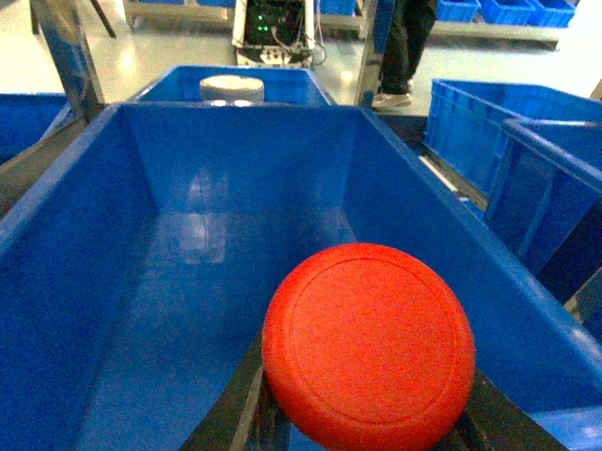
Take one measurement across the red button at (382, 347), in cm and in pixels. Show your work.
Real size ≈ 3.7 cm
Opposite edges: (261, 347), (474, 347)
Size in pixels = 474 - 261 = 213 px
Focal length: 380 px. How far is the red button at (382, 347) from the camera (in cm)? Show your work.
Depth = focal length × real size / size in pixels = 380 × 3.7 / 213 = 6.6 cm
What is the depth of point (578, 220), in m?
0.443
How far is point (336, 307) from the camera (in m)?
0.068
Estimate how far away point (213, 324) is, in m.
0.419
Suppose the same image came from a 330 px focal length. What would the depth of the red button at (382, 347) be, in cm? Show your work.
Depth = focal length × real size / size in pixels = 330 × 3.7 / 213 = 5.7 cm
